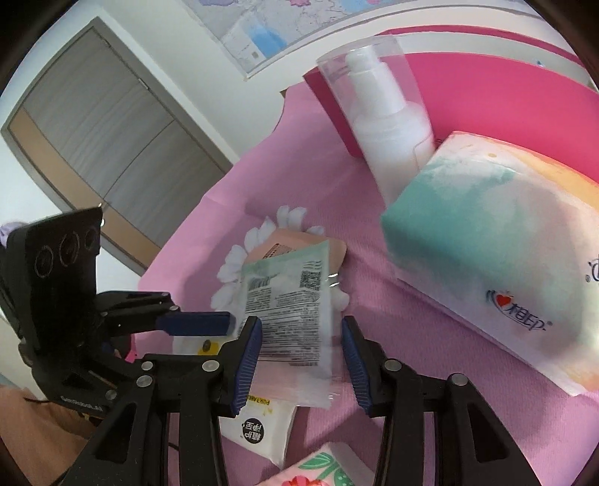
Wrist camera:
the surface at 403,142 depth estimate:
94 mm.
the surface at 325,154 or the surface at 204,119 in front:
The surface at 325,154.
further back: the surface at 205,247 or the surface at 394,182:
The surface at 205,247.
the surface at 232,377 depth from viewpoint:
72 mm.
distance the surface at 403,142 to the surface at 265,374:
138 mm.
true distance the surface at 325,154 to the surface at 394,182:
157 mm.
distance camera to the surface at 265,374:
112 mm.
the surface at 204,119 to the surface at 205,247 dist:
1183 mm.
